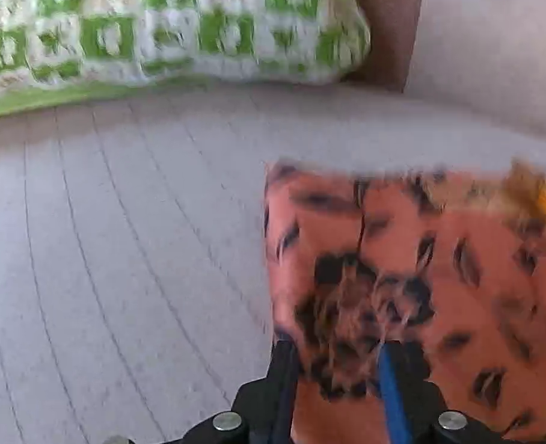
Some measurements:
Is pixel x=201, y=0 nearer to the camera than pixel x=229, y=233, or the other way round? pixel x=229, y=233
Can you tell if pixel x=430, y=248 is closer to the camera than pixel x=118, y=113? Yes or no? yes
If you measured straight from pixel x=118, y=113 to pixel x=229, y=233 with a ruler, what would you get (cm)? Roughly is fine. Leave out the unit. 15
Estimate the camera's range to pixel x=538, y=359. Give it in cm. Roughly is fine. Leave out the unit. 13
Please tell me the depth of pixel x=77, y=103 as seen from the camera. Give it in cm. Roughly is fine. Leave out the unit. 28
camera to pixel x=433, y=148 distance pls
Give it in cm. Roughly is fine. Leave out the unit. 27
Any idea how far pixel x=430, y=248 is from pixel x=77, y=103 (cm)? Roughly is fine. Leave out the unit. 29
